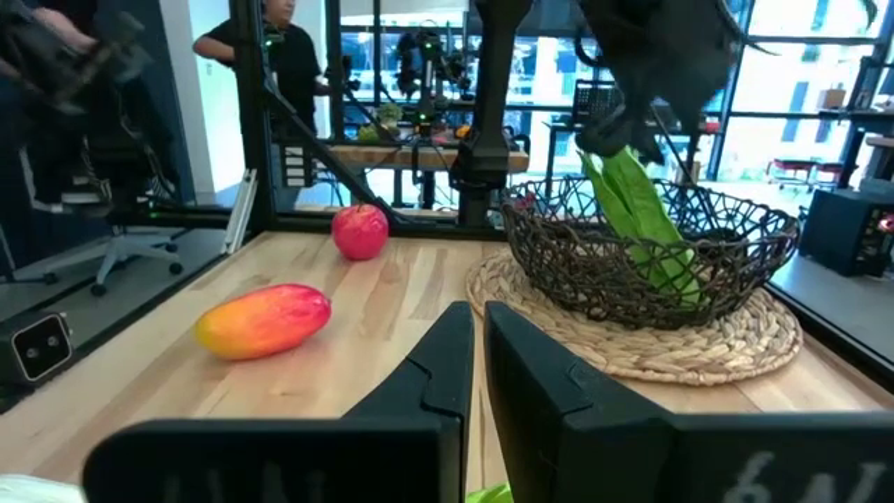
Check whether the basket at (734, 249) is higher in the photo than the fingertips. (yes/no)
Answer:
Yes
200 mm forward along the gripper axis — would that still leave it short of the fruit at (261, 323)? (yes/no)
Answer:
Yes
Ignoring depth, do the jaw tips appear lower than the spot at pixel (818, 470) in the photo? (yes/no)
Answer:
No
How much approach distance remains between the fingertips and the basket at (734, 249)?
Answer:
275 mm
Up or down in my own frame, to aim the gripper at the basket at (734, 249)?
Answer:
Down
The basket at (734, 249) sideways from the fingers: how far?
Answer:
Right by 236 mm
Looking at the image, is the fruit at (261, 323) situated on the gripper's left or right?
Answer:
Left
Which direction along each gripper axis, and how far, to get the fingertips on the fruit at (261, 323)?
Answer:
Left by 171 mm, down by 138 mm, forward by 252 mm
